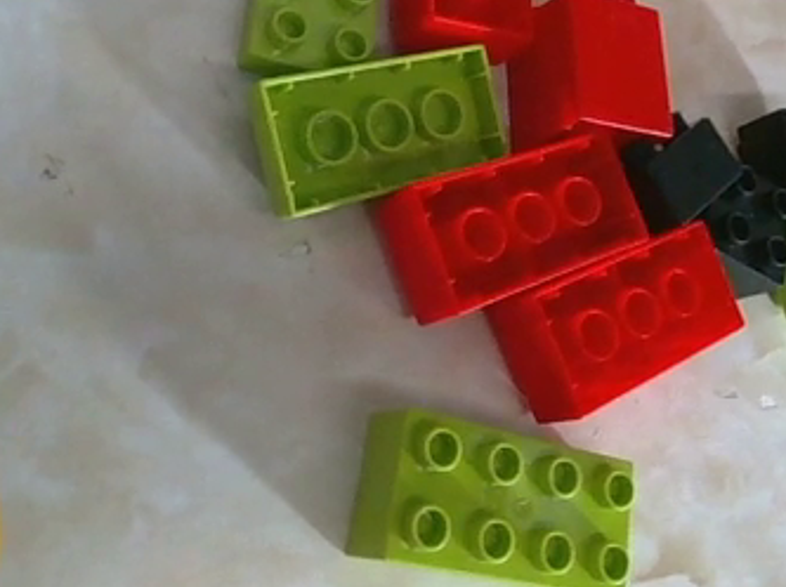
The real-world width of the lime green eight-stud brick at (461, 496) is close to 0.03 m.
